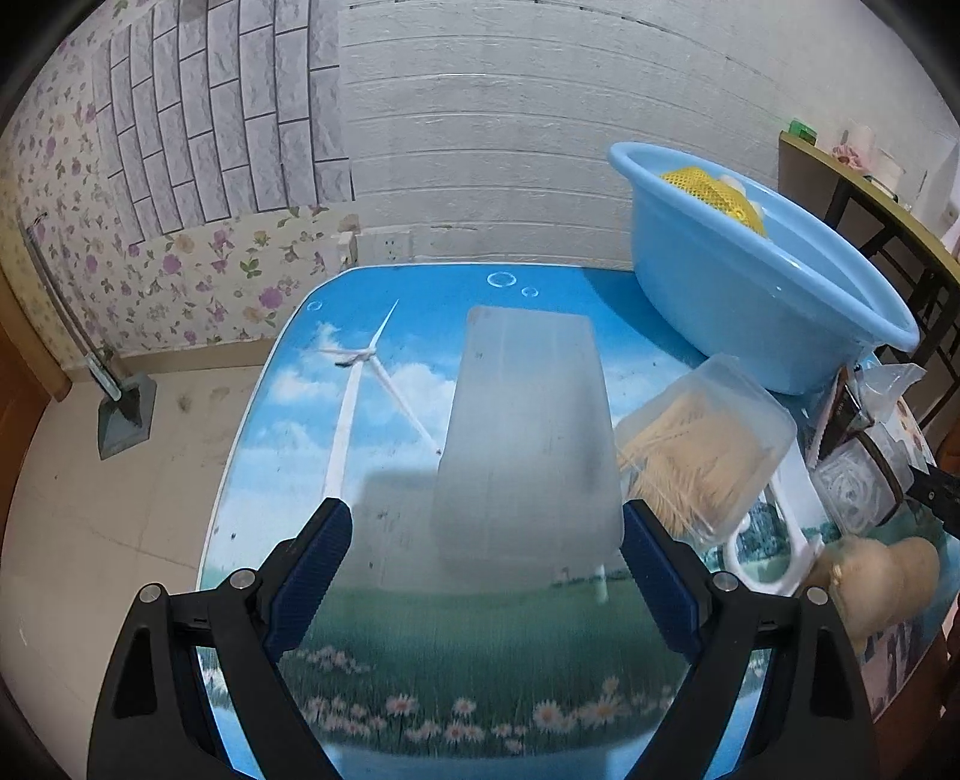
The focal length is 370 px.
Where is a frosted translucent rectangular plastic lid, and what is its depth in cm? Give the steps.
Position in the image: (528, 432)
Edges: (444, 447), (616, 459)
Span in pixels = √((616 - 444)² + (459 - 447)²) = 172 px
Actual span ≈ 5.6 cm
Distance = focal length × actual span / span in pixels = 370 × 5.6 / 172 = 12.0 cm
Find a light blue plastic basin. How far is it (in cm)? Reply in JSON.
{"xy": [768, 288], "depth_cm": 12.1}
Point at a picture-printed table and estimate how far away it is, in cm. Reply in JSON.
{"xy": [420, 648], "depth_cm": 10.2}
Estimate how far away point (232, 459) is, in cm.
14.4
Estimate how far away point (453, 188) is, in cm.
60.0
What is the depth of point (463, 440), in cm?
11.9
